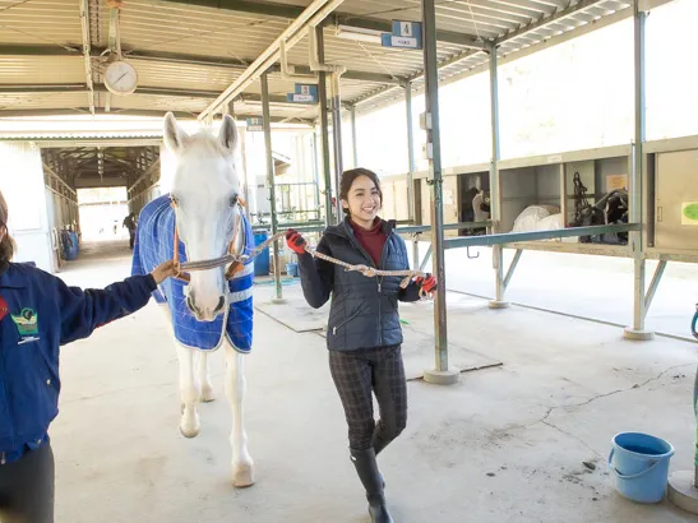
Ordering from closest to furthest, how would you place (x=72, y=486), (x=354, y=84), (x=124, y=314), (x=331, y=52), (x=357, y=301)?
(x=124, y=314) → (x=357, y=301) → (x=72, y=486) → (x=331, y=52) → (x=354, y=84)

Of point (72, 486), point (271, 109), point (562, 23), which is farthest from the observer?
point (271, 109)

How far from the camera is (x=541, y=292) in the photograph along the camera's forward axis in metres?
7.16

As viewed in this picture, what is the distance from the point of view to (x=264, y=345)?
4977mm

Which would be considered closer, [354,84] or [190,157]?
[190,157]

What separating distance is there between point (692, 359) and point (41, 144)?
40.1 feet

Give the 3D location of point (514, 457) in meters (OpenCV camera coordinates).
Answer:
(0.80, 0.95, 2.55)

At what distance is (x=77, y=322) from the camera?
139 cm

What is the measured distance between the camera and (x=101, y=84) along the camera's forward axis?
812 centimetres

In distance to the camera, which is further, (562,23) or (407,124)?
(407,124)

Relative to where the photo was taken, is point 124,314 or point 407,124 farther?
point 407,124

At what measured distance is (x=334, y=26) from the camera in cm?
522

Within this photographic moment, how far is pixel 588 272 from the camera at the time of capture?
9.00 metres

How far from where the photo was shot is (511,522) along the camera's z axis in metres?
2.03

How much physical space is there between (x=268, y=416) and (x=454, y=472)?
1.26 m

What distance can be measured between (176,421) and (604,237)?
434 centimetres

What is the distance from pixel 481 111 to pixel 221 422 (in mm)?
16555

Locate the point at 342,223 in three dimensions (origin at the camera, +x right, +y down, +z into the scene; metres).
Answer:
(-0.02, -0.14, 2.02)

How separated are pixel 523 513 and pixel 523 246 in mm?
4107

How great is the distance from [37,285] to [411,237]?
6.05 meters

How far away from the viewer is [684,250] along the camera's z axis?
14.0 feet

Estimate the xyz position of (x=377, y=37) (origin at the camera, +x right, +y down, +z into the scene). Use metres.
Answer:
(0.28, -2.20, 5.20)

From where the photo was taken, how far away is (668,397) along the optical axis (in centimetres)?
324
